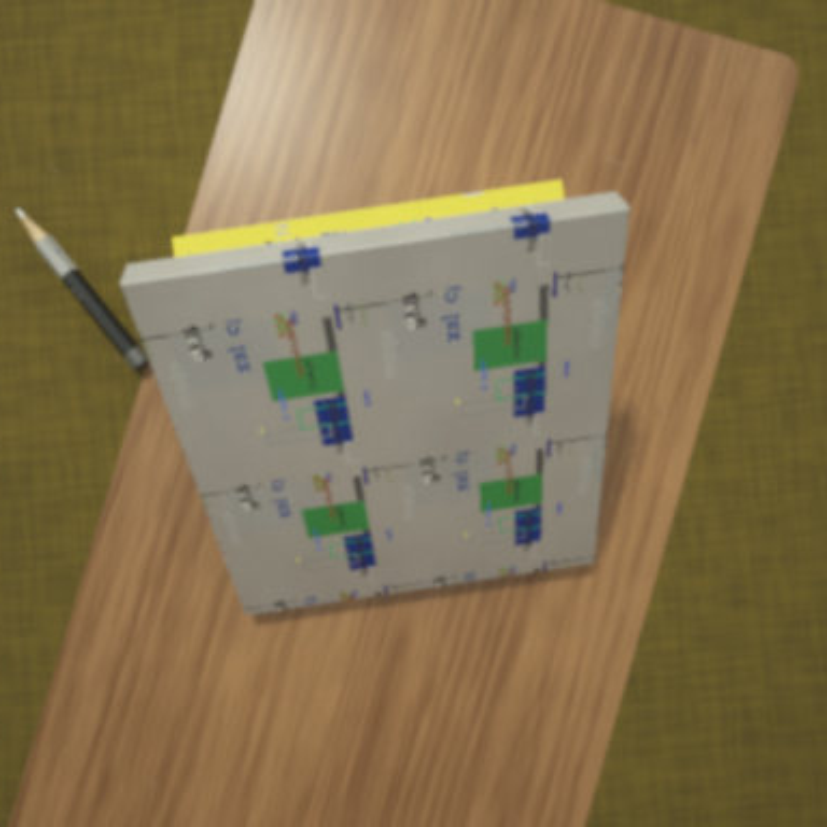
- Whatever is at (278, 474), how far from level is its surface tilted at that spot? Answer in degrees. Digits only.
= 39
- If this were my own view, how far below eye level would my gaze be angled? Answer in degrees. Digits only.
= 87
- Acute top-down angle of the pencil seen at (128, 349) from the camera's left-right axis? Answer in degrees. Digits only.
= 51
